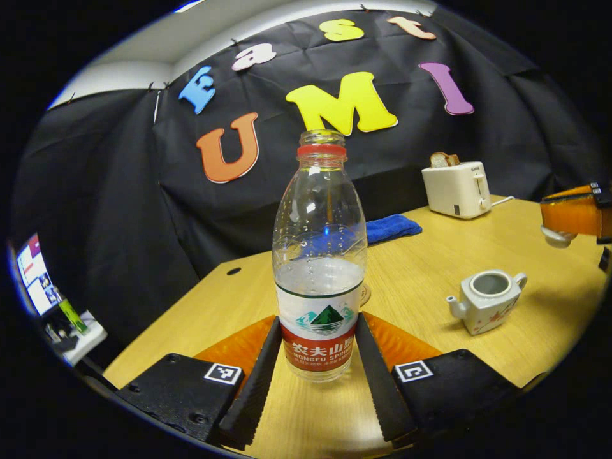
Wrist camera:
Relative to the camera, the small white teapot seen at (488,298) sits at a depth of 0.120 metres.
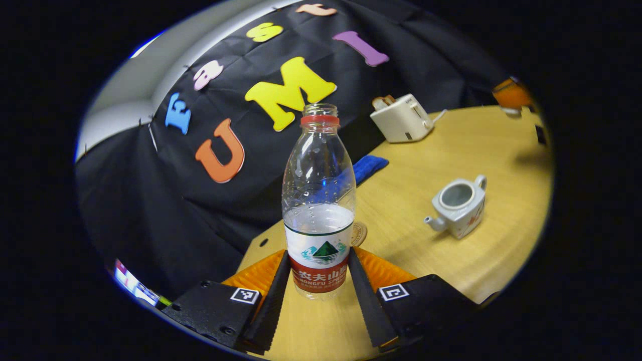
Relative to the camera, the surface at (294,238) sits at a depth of 0.111 metres.
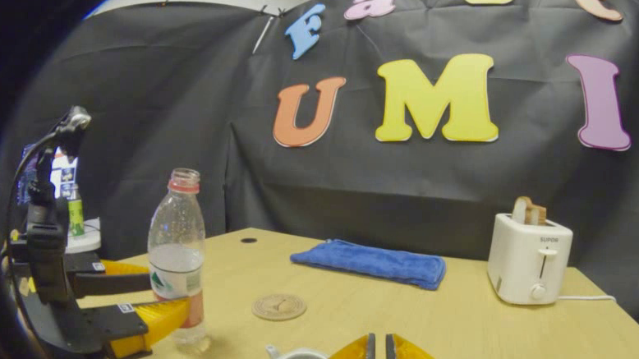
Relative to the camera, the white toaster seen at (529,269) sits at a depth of 0.306 metres.
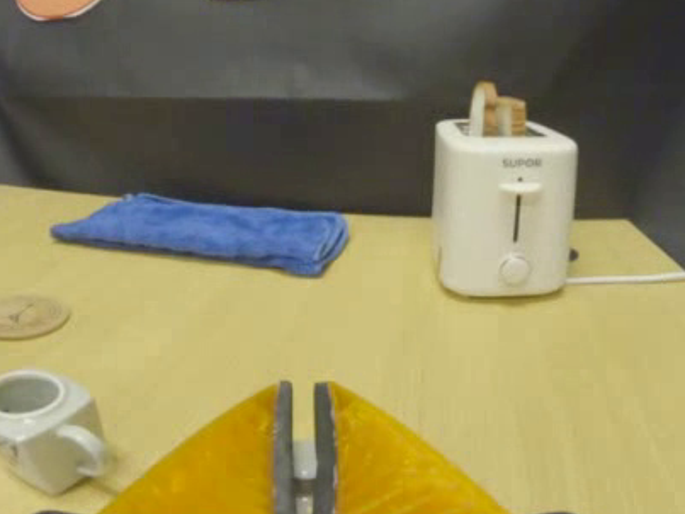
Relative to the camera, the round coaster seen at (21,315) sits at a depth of 0.436 metres.
